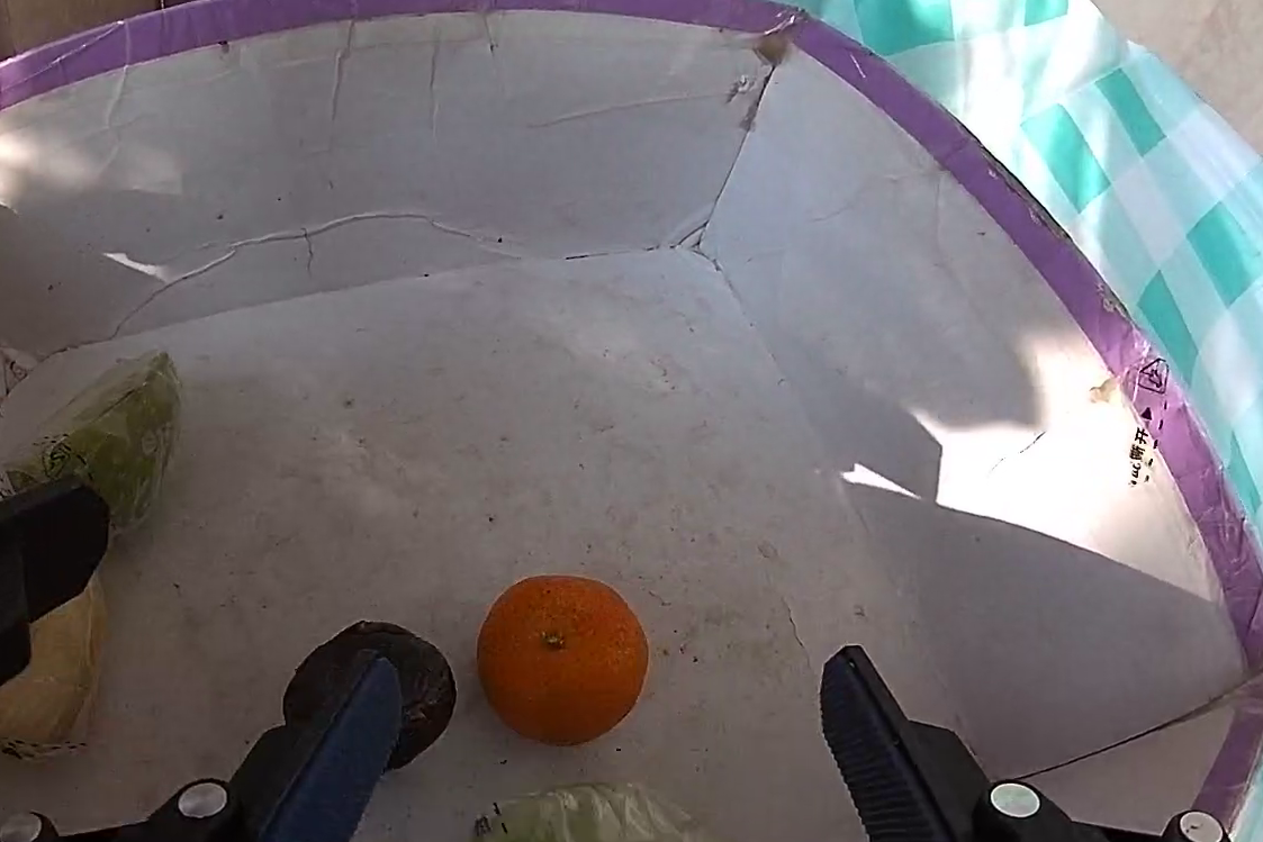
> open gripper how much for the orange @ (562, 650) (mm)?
41 mm
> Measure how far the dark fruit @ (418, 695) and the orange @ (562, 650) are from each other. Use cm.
3 cm
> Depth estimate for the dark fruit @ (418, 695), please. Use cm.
15 cm
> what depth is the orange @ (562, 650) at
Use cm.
15 cm
